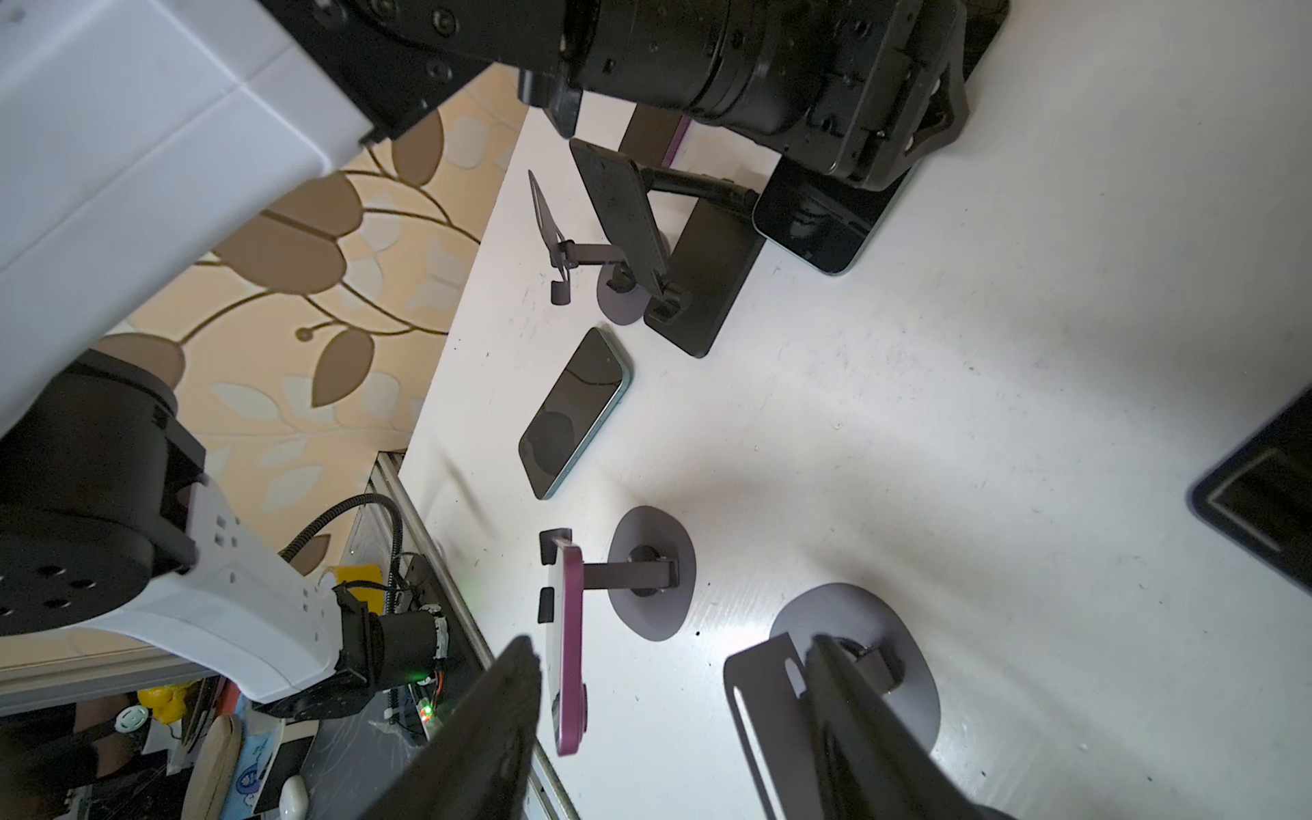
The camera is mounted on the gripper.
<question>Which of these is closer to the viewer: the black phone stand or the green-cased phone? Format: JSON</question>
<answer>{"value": "black phone stand"}</answer>
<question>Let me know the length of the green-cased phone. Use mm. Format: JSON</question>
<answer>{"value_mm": 150}</answer>
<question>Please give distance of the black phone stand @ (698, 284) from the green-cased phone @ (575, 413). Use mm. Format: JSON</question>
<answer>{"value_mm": 151}</answer>
